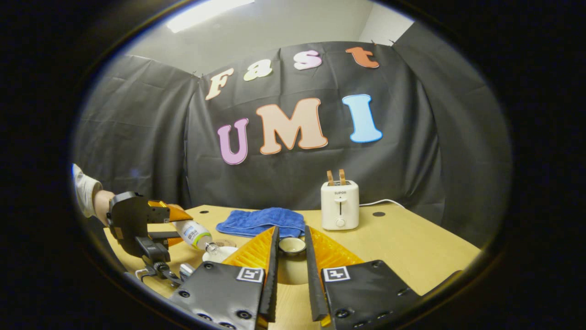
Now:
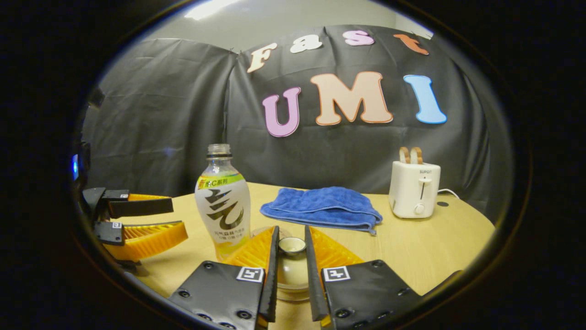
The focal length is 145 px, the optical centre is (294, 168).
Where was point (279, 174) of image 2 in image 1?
[235, 197]
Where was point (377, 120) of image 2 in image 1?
[312, 146]
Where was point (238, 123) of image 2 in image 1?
[197, 152]
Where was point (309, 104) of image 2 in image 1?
[256, 133]
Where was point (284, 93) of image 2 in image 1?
[235, 124]
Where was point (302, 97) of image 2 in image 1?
[250, 128]
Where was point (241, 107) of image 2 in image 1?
[199, 136]
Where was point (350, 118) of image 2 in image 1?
[289, 146]
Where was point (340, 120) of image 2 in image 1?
[280, 149]
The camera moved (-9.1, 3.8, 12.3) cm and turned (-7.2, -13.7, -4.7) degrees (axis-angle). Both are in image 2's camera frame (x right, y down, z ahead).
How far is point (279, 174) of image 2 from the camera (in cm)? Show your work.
Same point in image 1: (235, 197)
Lens distortion: too large to triangulate
Estimated depth ≈ 82.9 cm
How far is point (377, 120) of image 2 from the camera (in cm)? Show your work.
Same point in image 1: (312, 146)
Lens distortion: too large to triangulate
Estimated depth ≈ 54.4 cm
